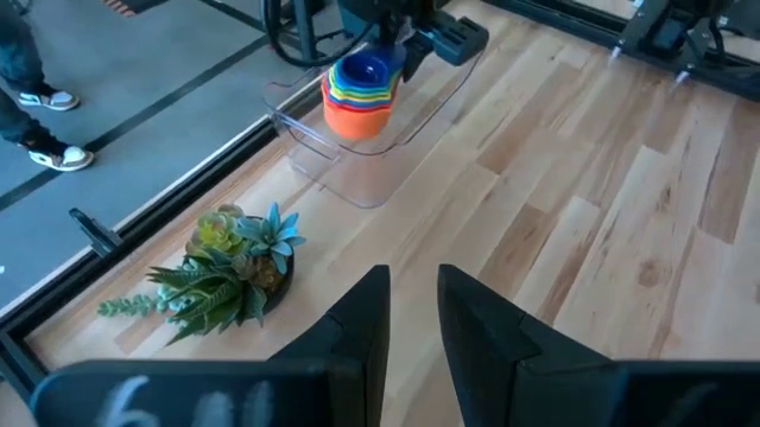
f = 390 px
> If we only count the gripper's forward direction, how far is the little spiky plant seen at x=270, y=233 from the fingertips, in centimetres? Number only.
21.5
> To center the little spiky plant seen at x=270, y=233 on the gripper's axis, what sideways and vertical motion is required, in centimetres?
left by 10.9 and down by 7.3
